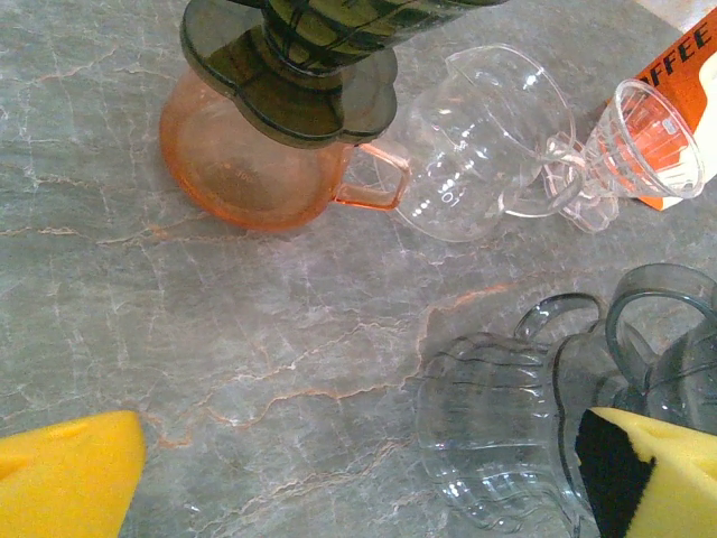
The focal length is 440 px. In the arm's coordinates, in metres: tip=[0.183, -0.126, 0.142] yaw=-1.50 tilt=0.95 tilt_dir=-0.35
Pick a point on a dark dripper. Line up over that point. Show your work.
Dark dripper: at (292, 66)
Where the gripper would land: (221, 443)
Offset right in the picture: about -0.009 m, after correcting for the viewing angle (in raw pixels, the point is right of the landing spot)
Offset up in the picture: about 0.133 m
Picture right, in the arm's axes = (cos(yaw), sin(yaw)) = (cos(-1.50), sin(-1.50)) = (0.071, -0.997)
Picture up, in the arm's axes = (-sin(yaw), cos(yaw)) = (0.997, 0.071)
Move = offset right * picture right + offset up * picture up = -0.009 * (0.071, -0.997) + 0.133 * (0.997, 0.071) = (0.132, 0.018) m
New position = tip + move = (0.183, -0.126) + (0.132, 0.018) = (0.315, -0.108) m
Length of the move = sqrt(0.132^2 + 0.018^2) = 0.133 m
Lined up before moving (within 0.02 m)? 0.133 >= 0.02, so no
